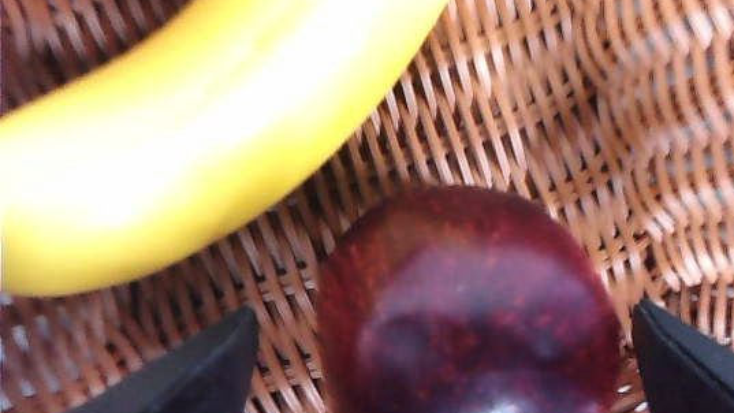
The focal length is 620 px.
Left or right: where is the woven wicker basket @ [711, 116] relative to the jaws?
Answer: Right.
How far apart are the jaw tips and the glossy round plum, in millimetres? Roughly is fine. Say it as you would aloud.
Answer: Nineteen millimetres.
How far does the TCP still need to travel forward to reach the level of the woven wicker basket, in millimetres? Roughly is fine. Say it as you would aloud.
Answer: Thirty-two millimetres.
Identify whether the end effector should move up or down in the wrist image to point at the woven wicker basket.
Answer: Up.
